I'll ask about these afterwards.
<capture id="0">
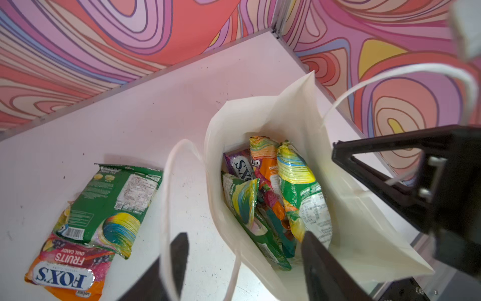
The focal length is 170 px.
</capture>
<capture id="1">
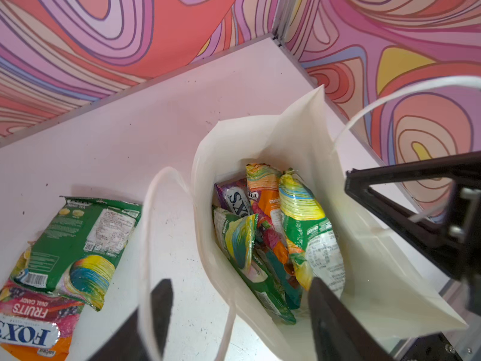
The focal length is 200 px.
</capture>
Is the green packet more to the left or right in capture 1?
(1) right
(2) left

(2)

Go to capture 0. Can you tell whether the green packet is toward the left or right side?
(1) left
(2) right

(1)

